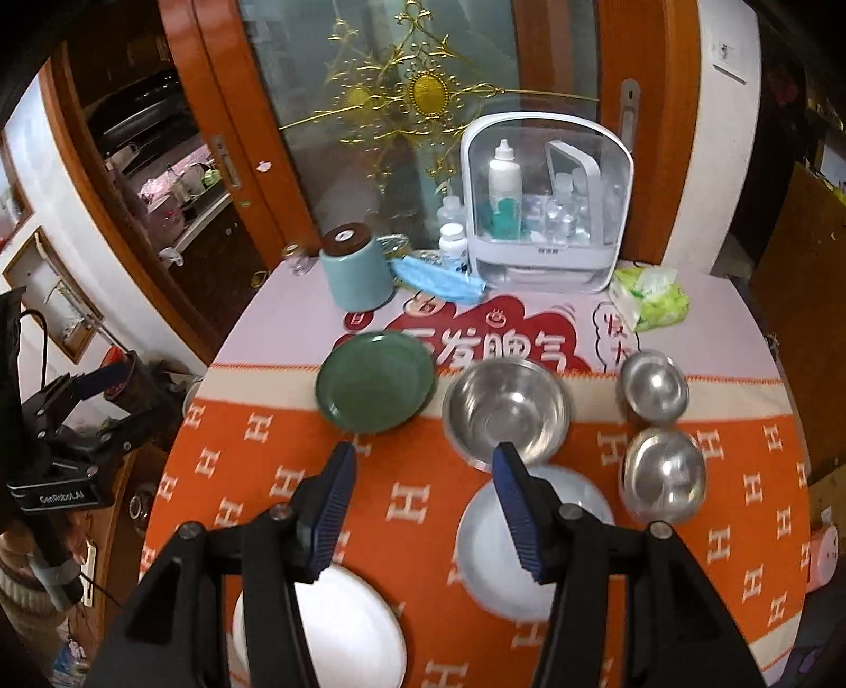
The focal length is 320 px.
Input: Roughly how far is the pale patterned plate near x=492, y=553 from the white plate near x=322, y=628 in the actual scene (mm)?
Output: approximately 220 mm
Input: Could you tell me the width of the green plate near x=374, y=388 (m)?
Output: approximately 0.182 m
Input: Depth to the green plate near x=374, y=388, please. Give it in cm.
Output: approximately 46.6 cm
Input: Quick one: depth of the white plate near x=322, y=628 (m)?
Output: approximately 0.266 m
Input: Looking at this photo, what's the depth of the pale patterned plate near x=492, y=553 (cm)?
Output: approximately 30.8 cm
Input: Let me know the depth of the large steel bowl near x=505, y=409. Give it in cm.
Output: approximately 41.7 cm
